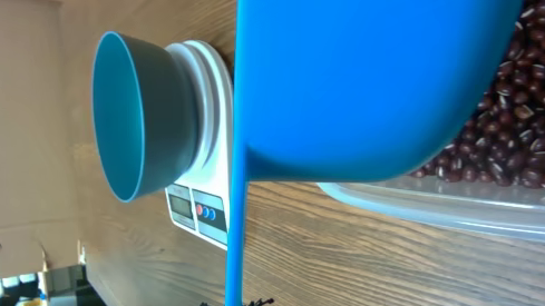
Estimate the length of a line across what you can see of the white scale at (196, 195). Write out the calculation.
True size ≈ 21.5 cm
Edges: (199, 41), (199, 236)
Apparent size = 236 - 41 = 195 px
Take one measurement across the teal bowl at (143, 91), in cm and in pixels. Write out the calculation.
True size ≈ 13.8 cm
Edges: (136, 39), (153, 191)
Apparent size = √((153 - 136)² + (191 - 39)²) = 153 px
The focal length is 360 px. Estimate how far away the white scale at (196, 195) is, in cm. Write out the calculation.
Depth = focal length × true size / apparent size = 360 × 21.5 / 195 = 39.7 cm
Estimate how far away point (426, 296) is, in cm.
22.5
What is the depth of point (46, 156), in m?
1.057
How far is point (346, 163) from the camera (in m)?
0.082
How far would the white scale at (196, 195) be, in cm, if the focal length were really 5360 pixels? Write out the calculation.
Depth = focal length × true size / apparent size = 5360 × 21.5 / 195 = 591.0 cm
